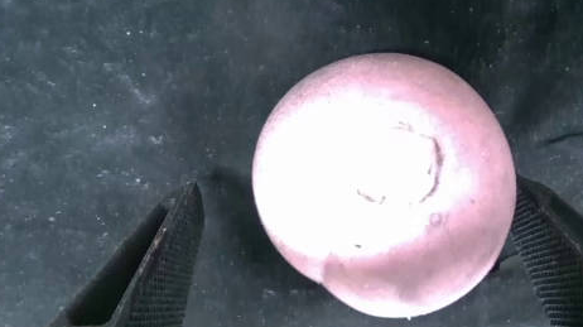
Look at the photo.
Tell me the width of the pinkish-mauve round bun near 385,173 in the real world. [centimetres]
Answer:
6.3 centimetres
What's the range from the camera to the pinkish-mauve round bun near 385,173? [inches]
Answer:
3.2 inches
